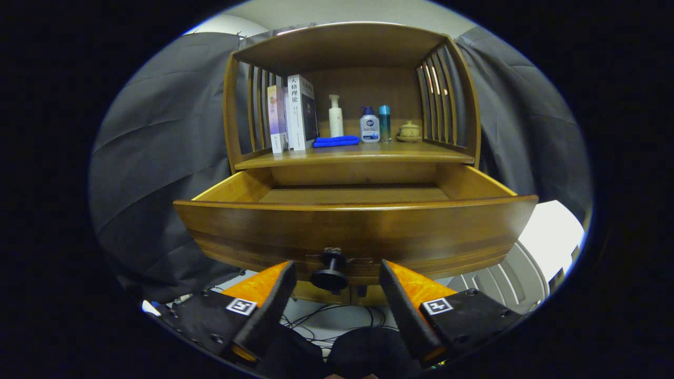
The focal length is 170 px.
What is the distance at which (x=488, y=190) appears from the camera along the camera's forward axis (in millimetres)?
207

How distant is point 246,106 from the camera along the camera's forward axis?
73.5cm

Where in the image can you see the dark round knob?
[329, 270]

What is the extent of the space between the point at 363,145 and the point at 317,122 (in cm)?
26.1

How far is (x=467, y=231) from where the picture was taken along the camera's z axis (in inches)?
5.70

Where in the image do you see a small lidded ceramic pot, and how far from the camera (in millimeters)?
(409,130), 491 millimeters

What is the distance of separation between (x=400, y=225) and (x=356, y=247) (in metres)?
0.051

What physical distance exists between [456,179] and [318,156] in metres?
0.309

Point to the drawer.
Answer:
(358, 231)

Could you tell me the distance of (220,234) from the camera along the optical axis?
7.57 inches

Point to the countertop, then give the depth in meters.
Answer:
(358,153), 0.326 meters

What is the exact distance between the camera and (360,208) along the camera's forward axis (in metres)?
0.144

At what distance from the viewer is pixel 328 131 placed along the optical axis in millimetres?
611

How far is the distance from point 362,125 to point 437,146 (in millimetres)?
243

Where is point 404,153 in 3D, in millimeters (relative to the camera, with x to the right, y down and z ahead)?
(122, -96, 310)

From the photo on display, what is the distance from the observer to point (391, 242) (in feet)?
0.518

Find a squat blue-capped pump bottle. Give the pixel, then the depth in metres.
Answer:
(370, 126), 0.491 metres

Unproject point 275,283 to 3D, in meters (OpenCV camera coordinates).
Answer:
(-0.045, 0.068, 0.098)

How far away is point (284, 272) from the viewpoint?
0.116 metres

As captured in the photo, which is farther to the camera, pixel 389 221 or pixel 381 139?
pixel 381 139

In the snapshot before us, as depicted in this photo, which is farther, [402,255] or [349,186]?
[349,186]

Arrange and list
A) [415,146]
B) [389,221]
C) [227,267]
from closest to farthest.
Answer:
1. [389,221]
2. [415,146]
3. [227,267]

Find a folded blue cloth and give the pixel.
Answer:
[336,141]
